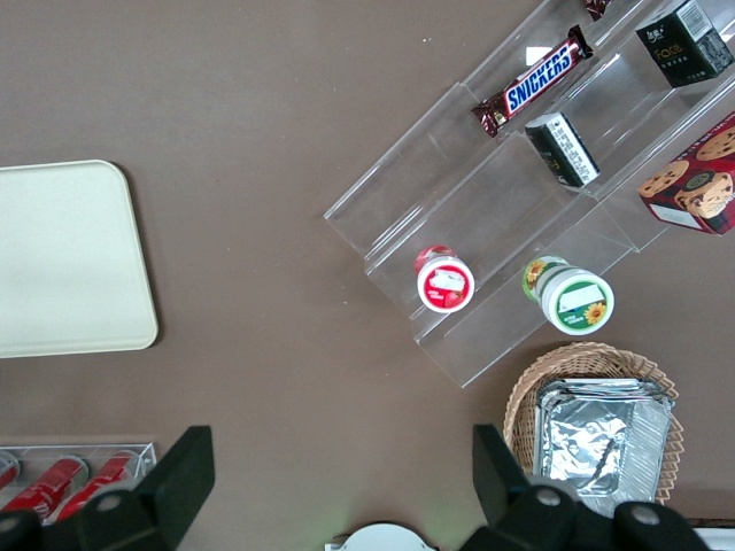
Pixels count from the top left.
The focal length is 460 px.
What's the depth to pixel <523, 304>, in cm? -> 56.2 cm.
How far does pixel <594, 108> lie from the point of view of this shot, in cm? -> 55.2 cm.
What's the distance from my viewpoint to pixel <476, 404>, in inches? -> 26.1 in.
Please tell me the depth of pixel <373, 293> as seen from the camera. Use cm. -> 62.2 cm.
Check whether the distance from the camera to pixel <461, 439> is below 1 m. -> Yes.
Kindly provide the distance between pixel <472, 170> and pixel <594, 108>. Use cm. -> 16.0 cm.
